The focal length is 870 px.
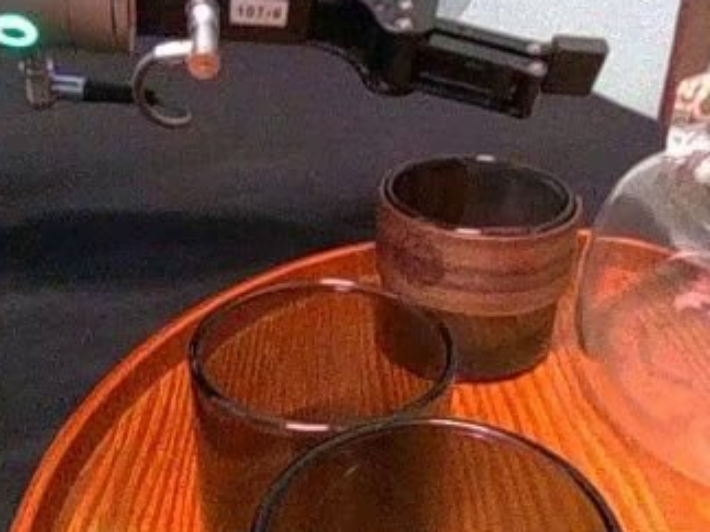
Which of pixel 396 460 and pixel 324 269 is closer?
pixel 396 460

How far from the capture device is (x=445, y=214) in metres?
0.343

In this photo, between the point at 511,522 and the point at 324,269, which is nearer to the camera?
the point at 511,522

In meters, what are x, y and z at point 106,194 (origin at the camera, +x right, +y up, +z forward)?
(-0.130, 0.037, 0.462)

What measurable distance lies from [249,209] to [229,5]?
169 mm

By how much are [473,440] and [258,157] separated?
1.164 ft

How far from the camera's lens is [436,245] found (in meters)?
0.290

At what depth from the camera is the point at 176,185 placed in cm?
47.2

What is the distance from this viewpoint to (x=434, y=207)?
33.9cm

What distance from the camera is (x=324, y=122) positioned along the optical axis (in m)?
0.566

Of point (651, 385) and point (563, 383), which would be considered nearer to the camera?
point (651, 385)

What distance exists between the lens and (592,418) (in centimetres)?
29.1

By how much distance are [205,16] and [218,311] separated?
98 mm

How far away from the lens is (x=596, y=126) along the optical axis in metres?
0.571

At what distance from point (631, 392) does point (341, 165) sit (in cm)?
27.1

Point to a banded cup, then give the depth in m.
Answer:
(482, 260), 0.289 m

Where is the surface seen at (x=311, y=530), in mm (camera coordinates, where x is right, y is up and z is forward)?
(-9, -56, 181)

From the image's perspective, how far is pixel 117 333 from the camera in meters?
0.344
